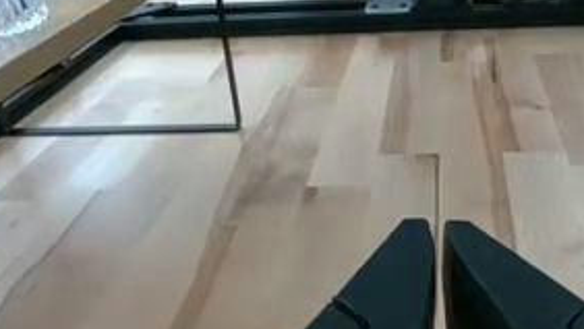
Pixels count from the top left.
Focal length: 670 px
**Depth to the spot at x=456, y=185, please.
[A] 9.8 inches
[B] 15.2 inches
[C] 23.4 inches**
B

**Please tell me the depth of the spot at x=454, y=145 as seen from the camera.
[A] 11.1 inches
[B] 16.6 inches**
B

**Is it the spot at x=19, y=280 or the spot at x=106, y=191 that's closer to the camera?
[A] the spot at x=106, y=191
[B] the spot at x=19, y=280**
B

